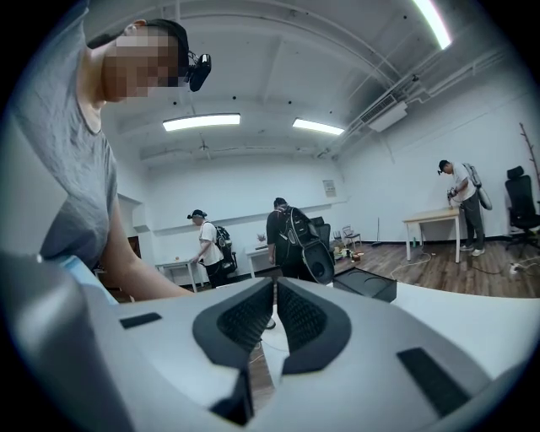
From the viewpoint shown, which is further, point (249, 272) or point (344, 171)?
point (344, 171)

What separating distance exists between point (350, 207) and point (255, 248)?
3186 mm

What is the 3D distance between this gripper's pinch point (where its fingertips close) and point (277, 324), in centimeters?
44.1

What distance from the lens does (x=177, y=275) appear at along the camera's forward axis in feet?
7.470

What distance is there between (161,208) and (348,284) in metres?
3.421

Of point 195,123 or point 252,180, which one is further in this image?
point 252,180

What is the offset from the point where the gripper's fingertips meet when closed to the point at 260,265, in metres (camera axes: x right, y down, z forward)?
(-0.283, 1.143, 2.775)

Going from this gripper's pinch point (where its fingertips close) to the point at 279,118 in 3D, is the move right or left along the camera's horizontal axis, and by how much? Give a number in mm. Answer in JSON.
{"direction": "right", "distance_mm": 152}

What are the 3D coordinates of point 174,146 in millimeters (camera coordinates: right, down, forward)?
(-2134, -1483, 2173)

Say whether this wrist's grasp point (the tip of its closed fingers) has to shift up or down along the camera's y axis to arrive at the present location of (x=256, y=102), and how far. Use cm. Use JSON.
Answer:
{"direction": "up", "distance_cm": 205.3}

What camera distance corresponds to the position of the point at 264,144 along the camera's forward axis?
8.915ft

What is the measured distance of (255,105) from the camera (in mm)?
1877

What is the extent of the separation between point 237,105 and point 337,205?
11.561 ft

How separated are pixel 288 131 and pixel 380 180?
2578mm

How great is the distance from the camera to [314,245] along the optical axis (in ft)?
4.080

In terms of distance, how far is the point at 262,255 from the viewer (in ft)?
9.589

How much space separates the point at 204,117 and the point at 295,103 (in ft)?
5.538

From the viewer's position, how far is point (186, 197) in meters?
2.530

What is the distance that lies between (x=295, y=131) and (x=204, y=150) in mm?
2073

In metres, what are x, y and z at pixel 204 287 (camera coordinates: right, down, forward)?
(-1.480, 1.583, 2.372)

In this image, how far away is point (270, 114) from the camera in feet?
6.961

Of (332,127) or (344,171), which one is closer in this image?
(332,127)

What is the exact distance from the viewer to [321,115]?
229.1 centimetres

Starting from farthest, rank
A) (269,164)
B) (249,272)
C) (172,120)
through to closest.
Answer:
1. (269,164)
2. (249,272)
3. (172,120)

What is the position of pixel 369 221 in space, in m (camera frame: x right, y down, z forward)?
(2.718, 0.191, 3.066)

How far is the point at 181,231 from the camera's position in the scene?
2.456 metres

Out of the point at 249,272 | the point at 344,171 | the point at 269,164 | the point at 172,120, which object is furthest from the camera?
the point at 344,171
